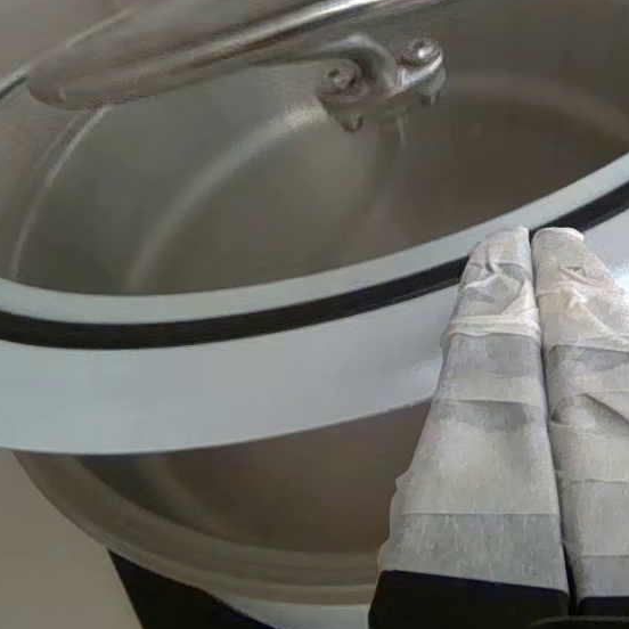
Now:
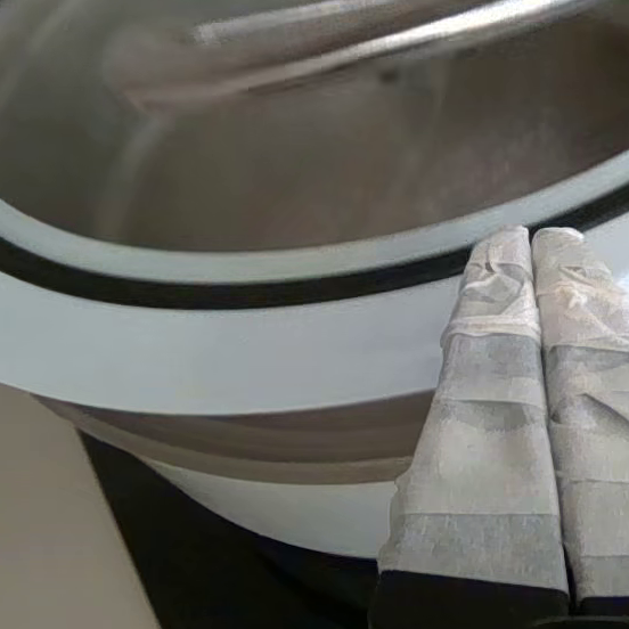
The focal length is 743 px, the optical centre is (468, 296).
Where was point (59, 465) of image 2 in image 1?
[81, 559]
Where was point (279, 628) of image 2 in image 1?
out of view
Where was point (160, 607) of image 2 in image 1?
out of view
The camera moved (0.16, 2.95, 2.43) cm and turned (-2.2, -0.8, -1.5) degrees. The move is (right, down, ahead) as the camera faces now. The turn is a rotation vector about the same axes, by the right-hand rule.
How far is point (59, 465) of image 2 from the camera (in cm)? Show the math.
Match in image 1: (81, 559)
Lens distortion: small
With the camera's turn undone = (81, 559) rotated by (2.2, 0.8, 1.5) degrees = (93, 516)
Shift in y = 516 - 465 = 51 px
Pixels from centre = 516 - 296 = 220 px
Depth = (focal length × move down - pixels from centre × move ahead) / shift = (743 × 2.95 - 220 × 2.43) / 51 = (2191.85 - 534.6) / 51 = 1657.25 / 51 = 32.5 cm
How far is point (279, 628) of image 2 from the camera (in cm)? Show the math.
Match in image 1: out of view, so can't triangulate
Depth by eye ≈ 27.2 cm
